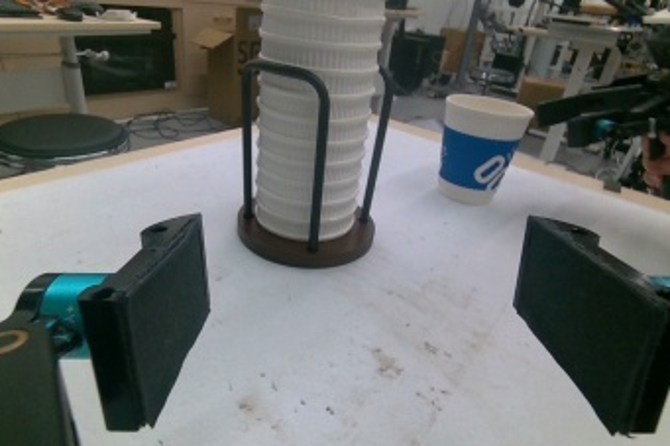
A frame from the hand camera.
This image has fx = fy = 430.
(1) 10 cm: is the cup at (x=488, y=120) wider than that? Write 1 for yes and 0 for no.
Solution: 0
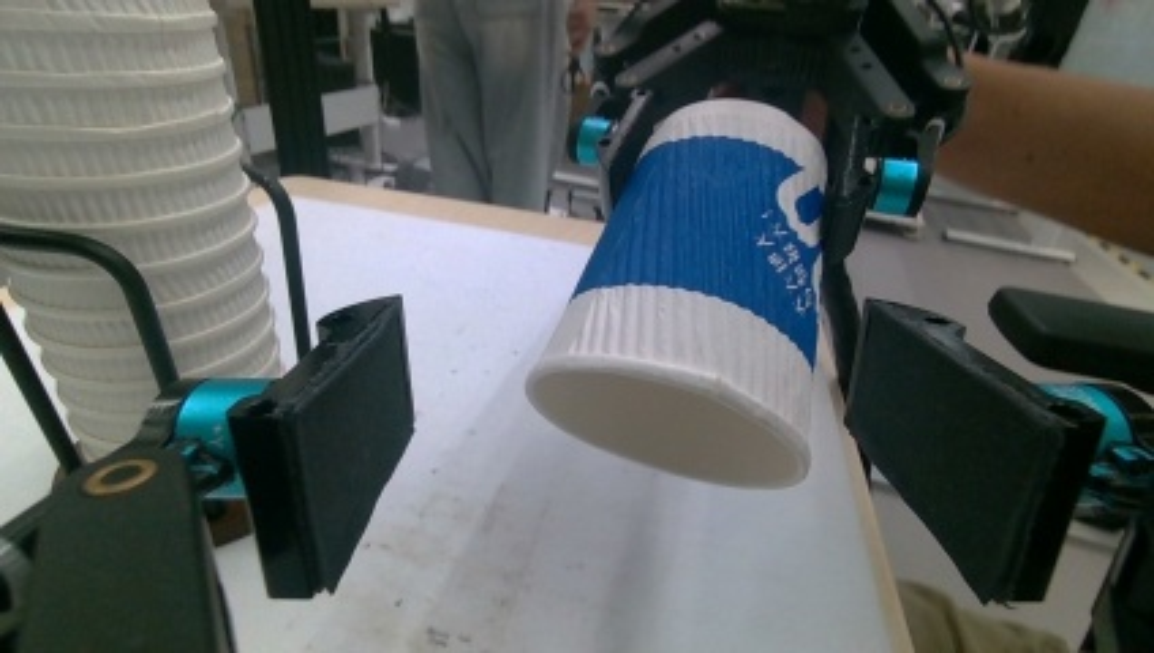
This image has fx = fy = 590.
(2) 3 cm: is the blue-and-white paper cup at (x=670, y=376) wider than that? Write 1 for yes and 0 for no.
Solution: 1
